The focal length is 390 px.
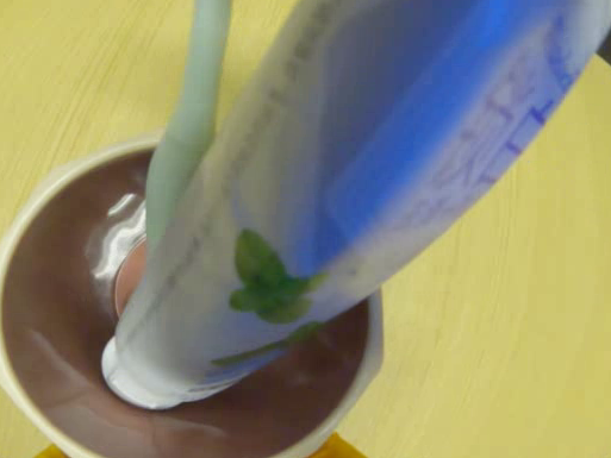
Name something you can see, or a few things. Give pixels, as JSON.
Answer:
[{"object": "white-and-blue toothpaste tube", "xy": [394, 125]}, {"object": "pale green toothbrush", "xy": [204, 18]}, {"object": "white cup", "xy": [13, 339]}]

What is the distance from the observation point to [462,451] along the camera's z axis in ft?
0.64

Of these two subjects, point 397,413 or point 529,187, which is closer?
point 397,413

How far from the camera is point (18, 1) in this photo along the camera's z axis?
0.19 meters

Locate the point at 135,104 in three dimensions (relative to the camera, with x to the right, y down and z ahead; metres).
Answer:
(-0.091, -0.082, 0.195)

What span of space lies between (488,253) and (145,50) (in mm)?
251

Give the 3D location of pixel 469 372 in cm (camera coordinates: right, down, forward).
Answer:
(10.3, 9.1, 20.5)

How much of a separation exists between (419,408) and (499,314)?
80mm

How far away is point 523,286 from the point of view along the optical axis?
227 mm

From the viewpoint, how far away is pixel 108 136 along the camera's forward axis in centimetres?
18.7

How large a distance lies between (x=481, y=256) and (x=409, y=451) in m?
0.13

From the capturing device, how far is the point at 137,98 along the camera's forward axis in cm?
19.7

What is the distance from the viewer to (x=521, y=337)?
0.22m

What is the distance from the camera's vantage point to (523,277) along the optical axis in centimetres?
22.9

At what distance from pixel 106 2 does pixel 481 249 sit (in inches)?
12.11

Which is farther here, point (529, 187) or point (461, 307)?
point (529, 187)

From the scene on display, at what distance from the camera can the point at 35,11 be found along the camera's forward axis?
0.640ft
